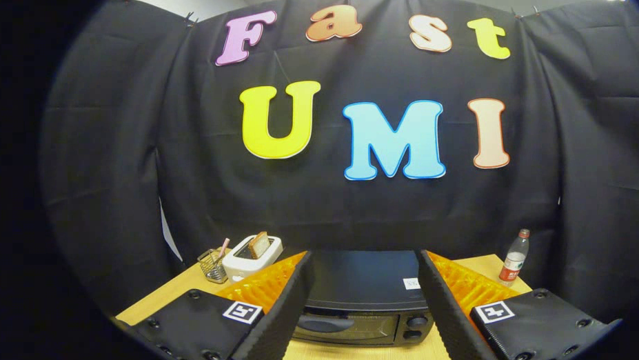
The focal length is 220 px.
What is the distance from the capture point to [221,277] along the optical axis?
1.918ft

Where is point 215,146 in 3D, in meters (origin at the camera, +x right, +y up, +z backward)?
(-0.436, 0.143, -0.831)

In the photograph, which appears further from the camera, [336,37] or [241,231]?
[241,231]

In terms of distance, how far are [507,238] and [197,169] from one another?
52.95 inches

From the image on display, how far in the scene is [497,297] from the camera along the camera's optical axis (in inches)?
2.44

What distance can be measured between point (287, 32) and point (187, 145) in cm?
69.7

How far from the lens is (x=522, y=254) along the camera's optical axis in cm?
38.6

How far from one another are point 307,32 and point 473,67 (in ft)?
2.156

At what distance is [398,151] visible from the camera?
671 mm

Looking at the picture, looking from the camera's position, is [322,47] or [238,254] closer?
[238,254]

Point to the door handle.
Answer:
(326, 324)

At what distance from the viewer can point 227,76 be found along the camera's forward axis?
78.0 centimetres

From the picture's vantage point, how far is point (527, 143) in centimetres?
54.3

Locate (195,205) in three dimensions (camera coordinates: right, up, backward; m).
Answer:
(-0.594, -0.147, -0.915)

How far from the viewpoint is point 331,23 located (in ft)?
2.133

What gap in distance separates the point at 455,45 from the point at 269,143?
0.816 metres

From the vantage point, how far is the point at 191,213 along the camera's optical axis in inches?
36.57
